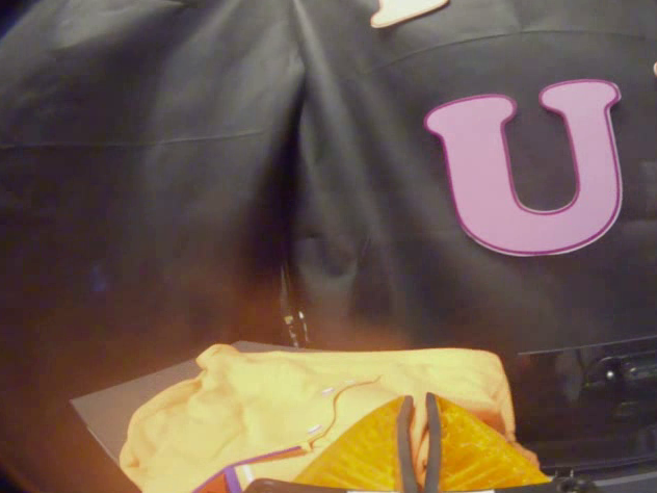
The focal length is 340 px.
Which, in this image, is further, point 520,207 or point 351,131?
point 351,131

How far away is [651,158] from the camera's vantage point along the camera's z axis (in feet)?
0.979

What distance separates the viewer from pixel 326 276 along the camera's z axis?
2.104ft

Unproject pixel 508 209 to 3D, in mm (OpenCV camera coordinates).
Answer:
(272, -69, 467)

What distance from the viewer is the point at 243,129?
0.549 m

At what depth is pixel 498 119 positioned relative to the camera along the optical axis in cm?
44.3

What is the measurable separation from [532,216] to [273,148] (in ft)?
1.482

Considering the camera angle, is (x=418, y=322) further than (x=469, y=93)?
Yes

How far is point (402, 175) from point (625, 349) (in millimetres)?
463

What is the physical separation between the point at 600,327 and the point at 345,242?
0.476 metres

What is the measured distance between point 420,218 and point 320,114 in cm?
29.6

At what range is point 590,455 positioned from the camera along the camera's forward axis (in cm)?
23.7

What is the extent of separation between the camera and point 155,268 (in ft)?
1.595

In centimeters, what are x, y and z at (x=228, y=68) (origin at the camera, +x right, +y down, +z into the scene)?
(-21.7, -37.5, 54.2)

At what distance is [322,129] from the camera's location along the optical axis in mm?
610

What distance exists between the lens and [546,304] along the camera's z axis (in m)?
0.452
